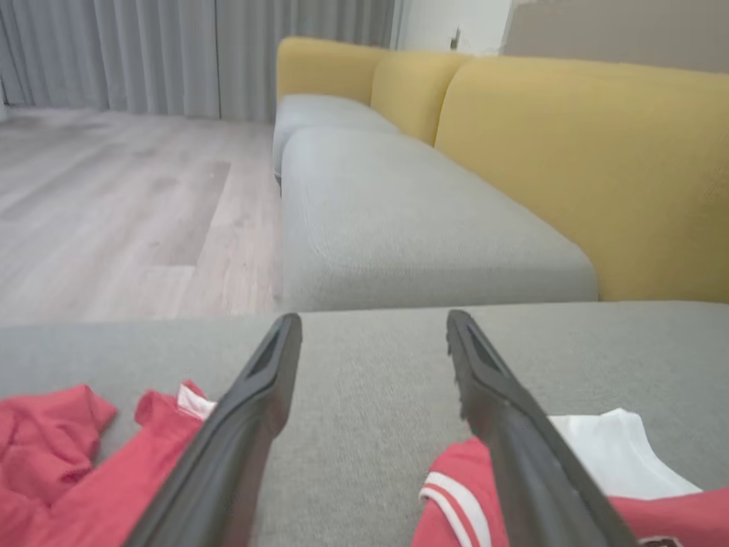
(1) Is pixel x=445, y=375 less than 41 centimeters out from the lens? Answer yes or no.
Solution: yes
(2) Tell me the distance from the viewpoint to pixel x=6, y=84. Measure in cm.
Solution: 291 centimeters
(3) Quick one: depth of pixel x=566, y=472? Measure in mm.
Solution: 58 millimeters
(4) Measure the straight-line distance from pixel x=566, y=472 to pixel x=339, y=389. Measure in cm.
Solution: 25 centimeters
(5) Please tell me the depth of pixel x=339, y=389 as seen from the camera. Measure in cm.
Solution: 30 centimeters
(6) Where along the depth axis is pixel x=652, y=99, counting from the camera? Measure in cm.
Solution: 67 centimeters
